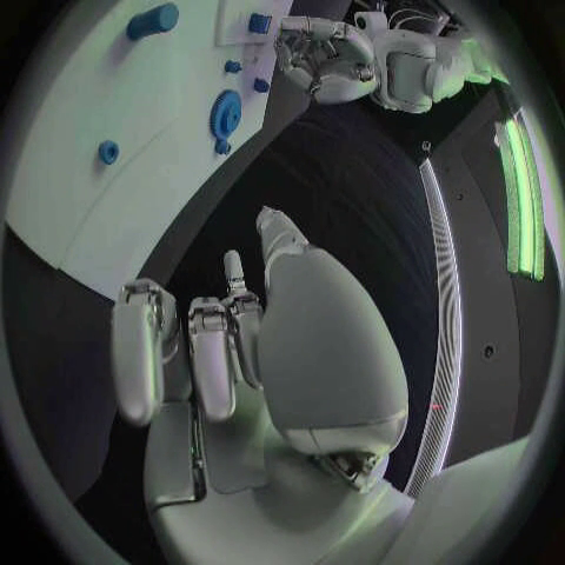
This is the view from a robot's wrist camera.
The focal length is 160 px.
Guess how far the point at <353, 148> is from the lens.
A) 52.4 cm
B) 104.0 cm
B)
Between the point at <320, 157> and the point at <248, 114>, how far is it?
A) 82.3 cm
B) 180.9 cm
A)
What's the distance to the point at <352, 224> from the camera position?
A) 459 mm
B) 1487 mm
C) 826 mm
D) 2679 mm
C)
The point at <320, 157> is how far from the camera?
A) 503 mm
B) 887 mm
B)
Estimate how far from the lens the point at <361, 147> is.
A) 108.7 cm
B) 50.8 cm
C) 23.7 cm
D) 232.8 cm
A)
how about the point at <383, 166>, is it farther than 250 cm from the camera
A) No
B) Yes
A)
